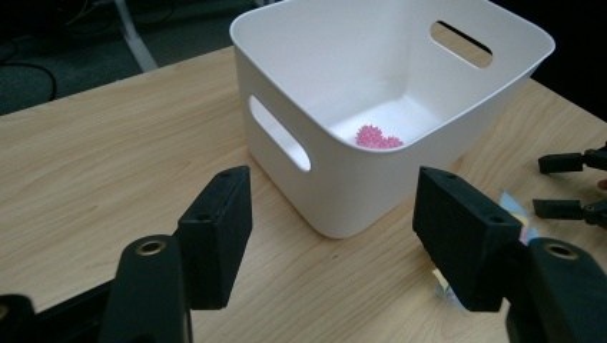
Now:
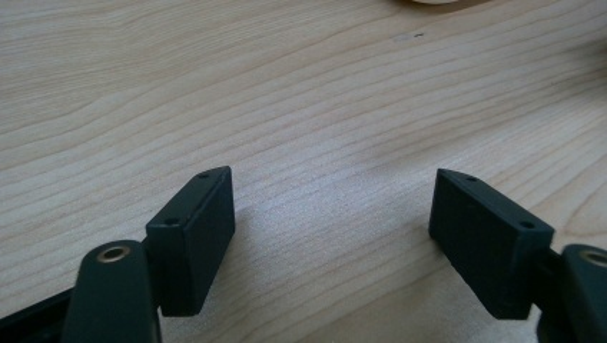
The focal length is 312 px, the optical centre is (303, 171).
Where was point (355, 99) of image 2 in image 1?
[307, 312]
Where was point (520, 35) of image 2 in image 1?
[385, 247]
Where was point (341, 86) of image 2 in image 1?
[299, 304]
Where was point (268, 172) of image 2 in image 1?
out of view
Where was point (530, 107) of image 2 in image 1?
[390, 300]
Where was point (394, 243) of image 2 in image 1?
out of view
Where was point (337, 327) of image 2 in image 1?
out of view
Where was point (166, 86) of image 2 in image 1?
[206, 323]
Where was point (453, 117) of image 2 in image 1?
[355, 314]
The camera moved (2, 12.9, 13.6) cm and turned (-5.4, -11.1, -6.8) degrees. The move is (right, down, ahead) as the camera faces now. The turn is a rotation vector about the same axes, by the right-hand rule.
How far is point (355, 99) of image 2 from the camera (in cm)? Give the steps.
Same point in image 1: (307, 312)
Lens distortion: small
Corrected for the turn = (307, 312) rotated by (5.4, 11.1, 6.8) degrees = (352, 283)
Shift in y = 283 − 99 = 184 px
Pixels from centre = 283 − 171 = 112 px
Depth = (focal length × move down − pixels from centre × move ahead) ÷ shift = (312 × 12.9 − 112 × 13.6) ÷ 184 = (4024.8 − 1523.2) ÷ 184 = 2501.6 ÷ 184 = 13.6 cm
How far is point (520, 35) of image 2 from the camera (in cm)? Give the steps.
Same point in image 1: (385, 247)
Lens distortion: small
Corrected for the turn = (385, 247) rotated by (5.4, 11.1, 6.8) degrees = (443, 234)
Shift in y = 234 − 35 = 199 px
Pixels from centre = 234 − 171 = 63 px
Depth = (focal length × move down − pixels from centre × move ahead) ÷ shift = (312 × 12.9 − 63 × 13.6) ÷ 199 = (4024.8 − 856.8) ÷ 199 = 3168 ÷ 199 = 15.9 cm
